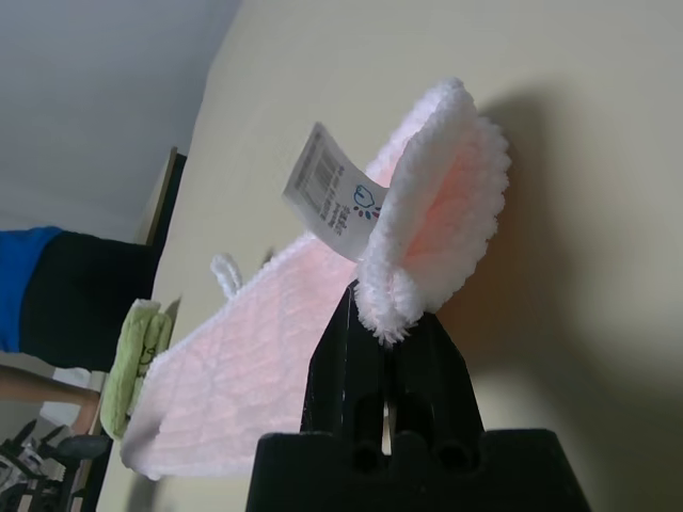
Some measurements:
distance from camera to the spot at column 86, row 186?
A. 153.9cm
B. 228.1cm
B.

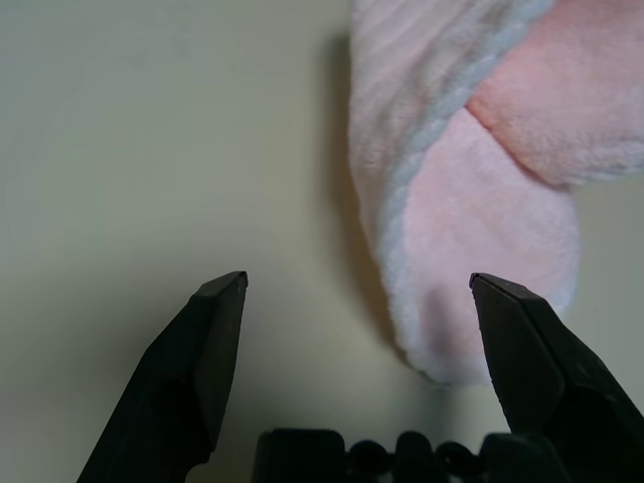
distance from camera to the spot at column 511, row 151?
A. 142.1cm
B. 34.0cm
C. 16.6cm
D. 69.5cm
C.

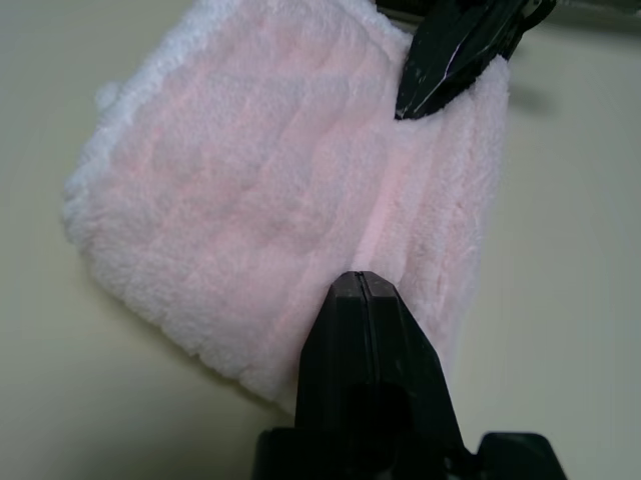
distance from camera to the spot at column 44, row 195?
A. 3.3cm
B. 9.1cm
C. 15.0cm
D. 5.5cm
C.

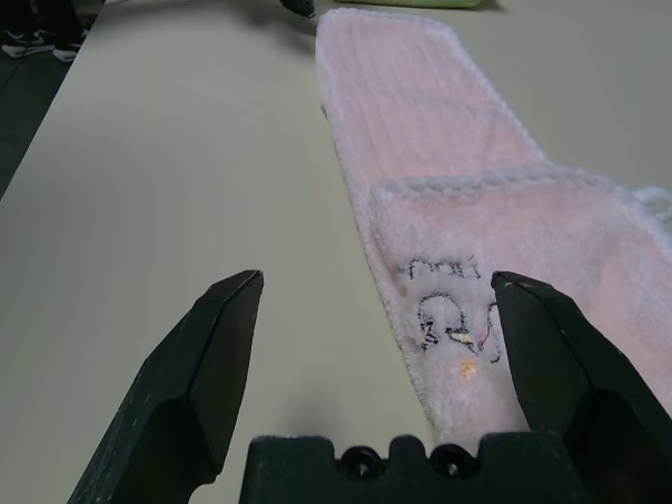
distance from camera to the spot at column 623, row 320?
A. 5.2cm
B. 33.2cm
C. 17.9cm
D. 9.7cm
C.

